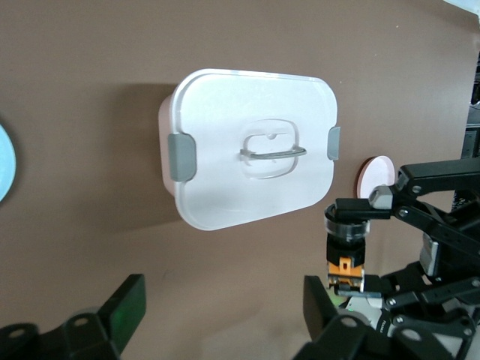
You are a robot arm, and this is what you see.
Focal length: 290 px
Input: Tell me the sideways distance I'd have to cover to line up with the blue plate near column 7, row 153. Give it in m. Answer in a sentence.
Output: The off-center distance of the blue plate near column 7, row 153 from the gripper centerline is 0.32 m to the left.
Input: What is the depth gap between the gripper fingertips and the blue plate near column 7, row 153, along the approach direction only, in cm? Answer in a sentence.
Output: For the fingertips to be even with the blue plate near column 7, row 153, the arm must advance 25 cm.
